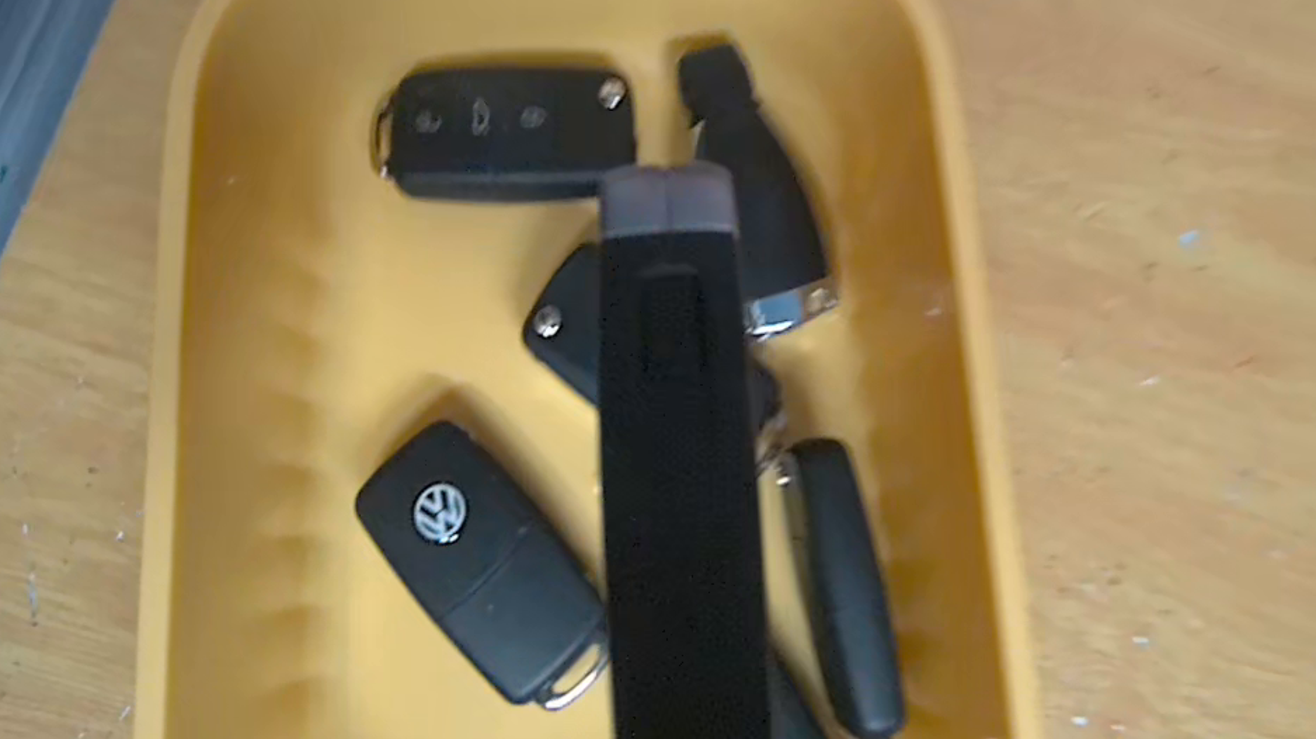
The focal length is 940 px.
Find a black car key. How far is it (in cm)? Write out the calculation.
Position in the image: (470, 544)
Edge pixels: (394, 455), (587, 686)
Apparent size = √((587 - 394)² + (686 - 455)²) = 301 px
Real size ≈ 7.0 cm
Distance from the camera = focal length · real size / apparent size = 940 · 7.0 / 301 = 21.9 cm
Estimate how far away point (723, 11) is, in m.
0.259
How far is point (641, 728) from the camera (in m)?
0.062
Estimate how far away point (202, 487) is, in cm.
20.0
